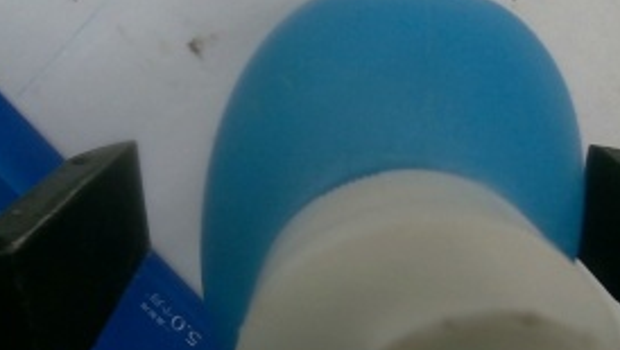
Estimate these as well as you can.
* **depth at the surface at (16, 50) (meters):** 0.22
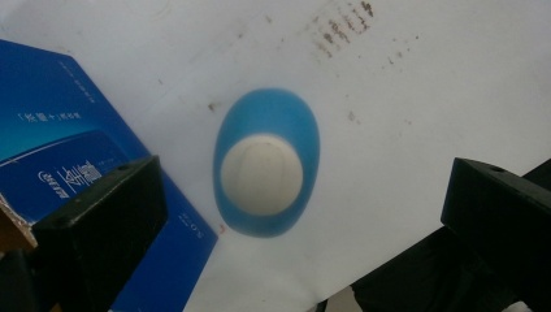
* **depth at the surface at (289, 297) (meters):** 0.34
